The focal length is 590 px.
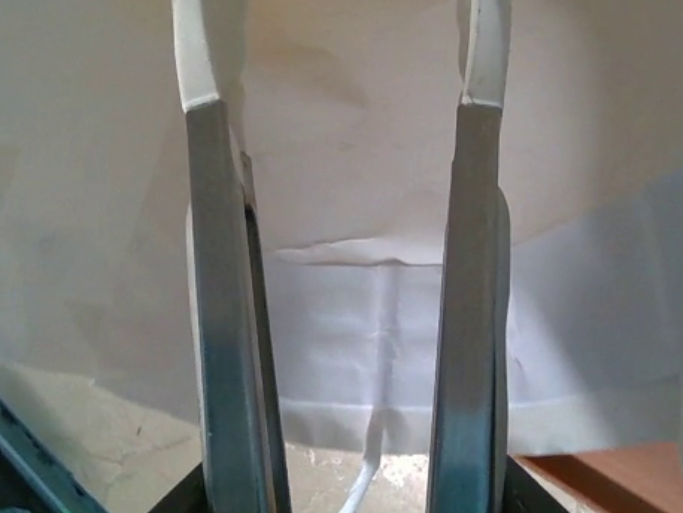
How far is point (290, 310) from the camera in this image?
27.9 centimetres

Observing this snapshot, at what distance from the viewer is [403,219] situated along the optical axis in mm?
253

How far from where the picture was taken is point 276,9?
11.19 inches

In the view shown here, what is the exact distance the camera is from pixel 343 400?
0.873 feet

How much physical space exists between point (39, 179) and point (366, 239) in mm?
228

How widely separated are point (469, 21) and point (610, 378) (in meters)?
0.155

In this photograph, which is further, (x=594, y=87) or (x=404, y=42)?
(x=404, y=42)

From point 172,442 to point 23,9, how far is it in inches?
11.03

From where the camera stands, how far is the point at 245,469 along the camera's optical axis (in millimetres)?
77

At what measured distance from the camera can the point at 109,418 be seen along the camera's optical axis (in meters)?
0.340

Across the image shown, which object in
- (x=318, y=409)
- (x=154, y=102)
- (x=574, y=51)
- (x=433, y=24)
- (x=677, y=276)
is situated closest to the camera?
(x=677, y=276)

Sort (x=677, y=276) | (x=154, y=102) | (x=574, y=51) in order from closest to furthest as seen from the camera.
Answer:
(x=677, y=276), (x=574, y=51), (x=154, y=102)

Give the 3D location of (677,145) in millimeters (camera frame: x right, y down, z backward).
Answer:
(117, -39, -203)

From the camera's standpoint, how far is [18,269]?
0.369 m

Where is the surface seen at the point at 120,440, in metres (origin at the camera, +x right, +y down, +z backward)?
(-0.129, 0.107, -0.336)

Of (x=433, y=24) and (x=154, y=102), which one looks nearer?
(x=433, y=24)

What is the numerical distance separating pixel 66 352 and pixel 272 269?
163mm

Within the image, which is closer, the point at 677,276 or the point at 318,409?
the point at 677,276

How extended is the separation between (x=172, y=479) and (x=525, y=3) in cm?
28.8

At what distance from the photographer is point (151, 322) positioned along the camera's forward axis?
321 millimetres

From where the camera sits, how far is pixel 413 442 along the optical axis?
24.9 cm

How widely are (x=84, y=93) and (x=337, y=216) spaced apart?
0.188 meters

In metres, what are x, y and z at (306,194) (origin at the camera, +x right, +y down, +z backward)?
(-0.016, -0.029, -0.276)
